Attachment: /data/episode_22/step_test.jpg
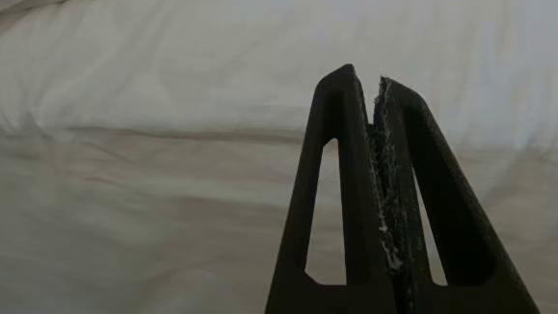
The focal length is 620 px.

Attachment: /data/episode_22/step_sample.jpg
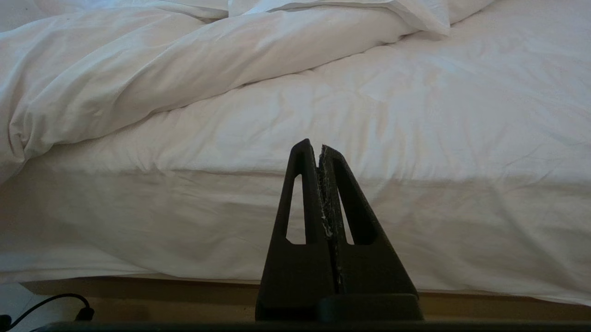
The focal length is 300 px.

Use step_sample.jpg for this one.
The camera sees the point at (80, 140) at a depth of 375 mm.
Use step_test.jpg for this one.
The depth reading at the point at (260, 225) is 408 mm.
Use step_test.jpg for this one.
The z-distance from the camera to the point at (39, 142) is 394 mm.
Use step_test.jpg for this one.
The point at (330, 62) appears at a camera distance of 370 mm.
